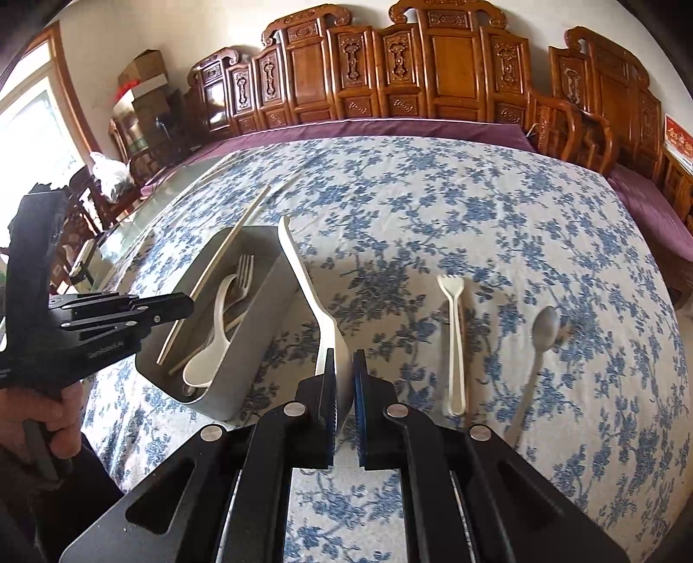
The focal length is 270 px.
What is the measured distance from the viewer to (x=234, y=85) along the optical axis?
1.151m

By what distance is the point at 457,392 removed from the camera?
0.628 feet

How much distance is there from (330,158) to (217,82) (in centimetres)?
146.4

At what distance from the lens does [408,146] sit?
499mm

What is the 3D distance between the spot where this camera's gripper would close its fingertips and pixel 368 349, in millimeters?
108

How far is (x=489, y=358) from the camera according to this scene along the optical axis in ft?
0.671

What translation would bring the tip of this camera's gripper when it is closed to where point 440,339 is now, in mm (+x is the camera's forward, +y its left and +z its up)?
(98, -84, -6)

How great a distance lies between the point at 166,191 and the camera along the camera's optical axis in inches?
26.63

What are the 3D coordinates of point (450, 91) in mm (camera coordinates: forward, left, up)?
(840, -452, 864)

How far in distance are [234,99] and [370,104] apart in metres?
0.873

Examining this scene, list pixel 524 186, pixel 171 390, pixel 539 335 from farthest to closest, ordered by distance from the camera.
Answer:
pixel 524 186 → pixel 171 390 → pixel 539 335

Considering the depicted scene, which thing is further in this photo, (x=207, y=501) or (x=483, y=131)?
(x=483, y=131)

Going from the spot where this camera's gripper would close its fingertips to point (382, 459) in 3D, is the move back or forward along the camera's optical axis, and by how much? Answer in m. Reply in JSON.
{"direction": "back", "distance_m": 0.063}

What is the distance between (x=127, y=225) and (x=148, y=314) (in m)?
0.739

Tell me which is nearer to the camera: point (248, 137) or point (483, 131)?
point (483, 131)

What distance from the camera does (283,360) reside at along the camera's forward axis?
243 mm

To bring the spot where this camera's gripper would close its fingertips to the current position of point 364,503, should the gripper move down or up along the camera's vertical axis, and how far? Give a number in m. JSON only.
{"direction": "down", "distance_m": 0.119}

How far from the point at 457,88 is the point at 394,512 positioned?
1311 millimetres

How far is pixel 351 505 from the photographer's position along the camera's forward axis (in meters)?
0.152

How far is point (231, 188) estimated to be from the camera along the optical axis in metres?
0.526

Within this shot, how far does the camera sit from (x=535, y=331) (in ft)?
0.661

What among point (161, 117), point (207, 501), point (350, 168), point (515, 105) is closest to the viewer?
point (207, 501)

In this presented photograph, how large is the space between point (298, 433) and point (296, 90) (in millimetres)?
1508

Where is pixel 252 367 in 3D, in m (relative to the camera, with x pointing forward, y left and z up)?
(0.228, 0.085, -0.069)

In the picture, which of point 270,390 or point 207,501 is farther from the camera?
point 270,390

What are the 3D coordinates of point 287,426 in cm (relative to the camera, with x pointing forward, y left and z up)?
(7.1, 1.7, -4.0)
